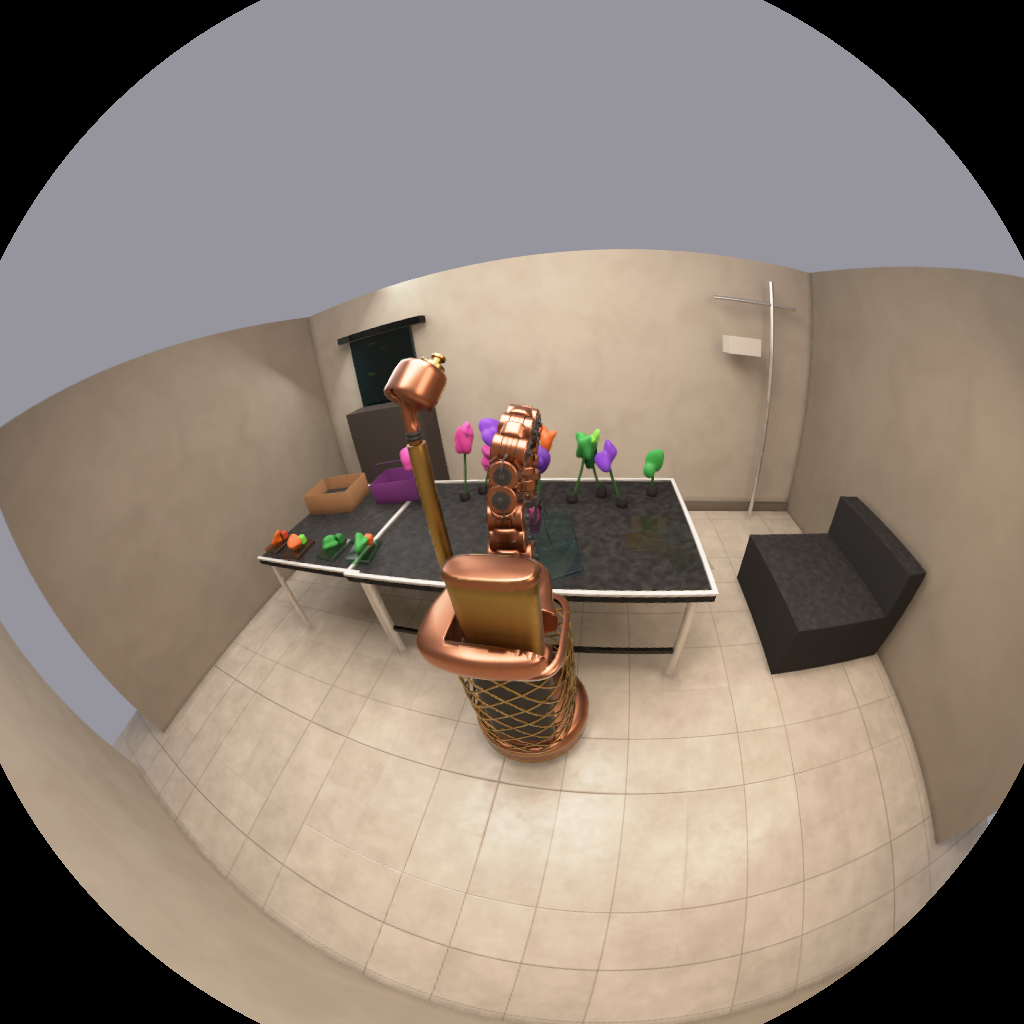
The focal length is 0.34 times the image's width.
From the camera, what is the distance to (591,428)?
296.2cm

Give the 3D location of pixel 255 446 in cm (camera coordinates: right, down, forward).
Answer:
(-231.5, -59.1, 246.5)

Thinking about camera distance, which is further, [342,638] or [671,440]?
[671,440]

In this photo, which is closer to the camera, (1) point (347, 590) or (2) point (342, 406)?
(1) point (347, 590)

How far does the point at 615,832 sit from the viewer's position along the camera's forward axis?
98.0 centimetres

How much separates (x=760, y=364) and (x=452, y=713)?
11.535ft

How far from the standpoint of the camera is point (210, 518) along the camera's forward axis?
6.632 feet

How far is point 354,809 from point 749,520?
3.781m

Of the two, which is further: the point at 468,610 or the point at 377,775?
the point at 377,775

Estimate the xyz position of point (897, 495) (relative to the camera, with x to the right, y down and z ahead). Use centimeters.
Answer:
(247.7, -10.6, 119.4)

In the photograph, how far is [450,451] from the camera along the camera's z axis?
3384mm

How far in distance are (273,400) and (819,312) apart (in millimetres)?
5014

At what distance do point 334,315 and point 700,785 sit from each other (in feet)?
15.164

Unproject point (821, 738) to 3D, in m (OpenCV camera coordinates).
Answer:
(1.651, 1.208, 1.002)

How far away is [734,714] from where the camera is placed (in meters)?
1.339

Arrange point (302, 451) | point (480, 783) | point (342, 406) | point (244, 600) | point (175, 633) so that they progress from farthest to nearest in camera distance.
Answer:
point (342, 406) → point (302, 451) → point (244, 600) → point (175, 633) → point (480, 783)

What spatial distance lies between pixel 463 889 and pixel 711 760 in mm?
1286

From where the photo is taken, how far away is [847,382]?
160.4 centimetres

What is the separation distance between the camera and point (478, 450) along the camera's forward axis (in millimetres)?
3315

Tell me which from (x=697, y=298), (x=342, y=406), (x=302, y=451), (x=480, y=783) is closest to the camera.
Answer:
(x=480, y=783)

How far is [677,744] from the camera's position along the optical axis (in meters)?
1.296

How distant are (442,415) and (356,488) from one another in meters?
1.213

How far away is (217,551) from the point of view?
6.829 feet
